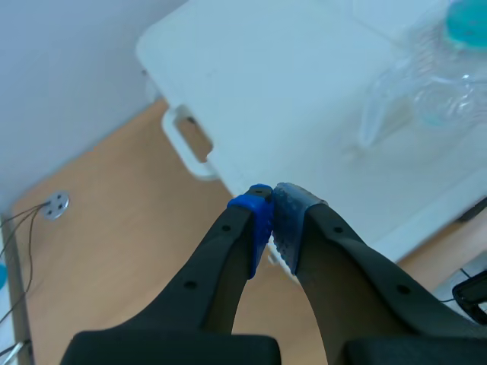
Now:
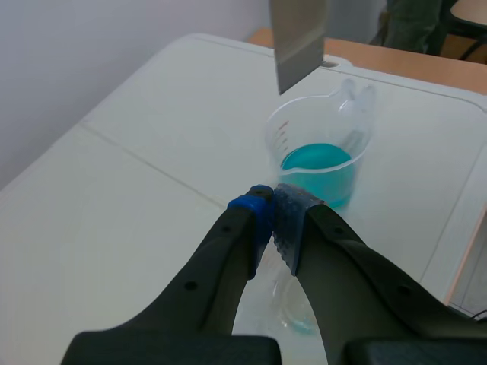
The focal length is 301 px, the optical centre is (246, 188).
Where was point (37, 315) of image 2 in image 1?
[208, 92]
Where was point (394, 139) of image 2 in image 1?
out of view
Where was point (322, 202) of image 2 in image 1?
on the gripper
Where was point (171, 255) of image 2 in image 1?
[321, 70]
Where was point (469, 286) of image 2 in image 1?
out of view
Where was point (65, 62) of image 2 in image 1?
out of view
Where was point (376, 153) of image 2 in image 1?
out of view
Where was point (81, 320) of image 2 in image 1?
[242, 99]
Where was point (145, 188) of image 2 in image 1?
[303, 22]
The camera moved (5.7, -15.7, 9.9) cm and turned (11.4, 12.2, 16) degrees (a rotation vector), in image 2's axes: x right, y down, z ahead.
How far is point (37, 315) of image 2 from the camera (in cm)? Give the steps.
In image 1: (208, 92)
Lens distortion: small
With the camera's turn undone = (208, 92) rotated by (-11.4, -12.2, -16) degrees = (126, 174)
Shift in y = 174 - 315 = -141 px
Pixels from centre = 174 - 188 = -14 px
Depth = (focal length * move down - pixels from centre * move ahead) / shift = (301 * (-15.7) - (-14) * 9.9) / (-141) = (-4725.7 - (-138.6)) / (-141) = -4587.1 / (-141) = 32.5 cm
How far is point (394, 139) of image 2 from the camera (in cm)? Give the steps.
In image 1: out of view, so can't triangulate
Depth by eye: about 33.7 cm
